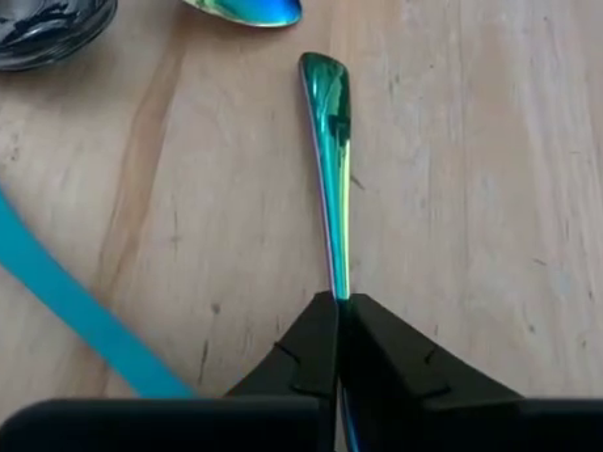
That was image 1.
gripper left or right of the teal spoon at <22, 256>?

Right

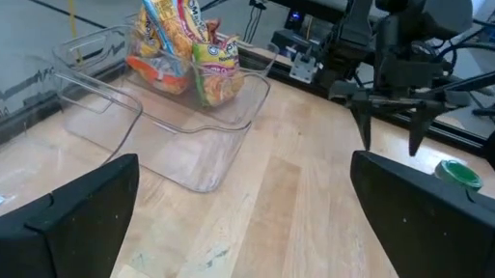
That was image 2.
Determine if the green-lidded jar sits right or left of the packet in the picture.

Right

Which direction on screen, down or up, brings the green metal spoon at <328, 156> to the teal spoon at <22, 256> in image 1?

Down

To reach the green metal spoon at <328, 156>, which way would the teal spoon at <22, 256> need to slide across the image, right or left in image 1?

Right

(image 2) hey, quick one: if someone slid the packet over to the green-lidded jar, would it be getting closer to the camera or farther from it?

Closer

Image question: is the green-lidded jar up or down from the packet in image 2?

Down

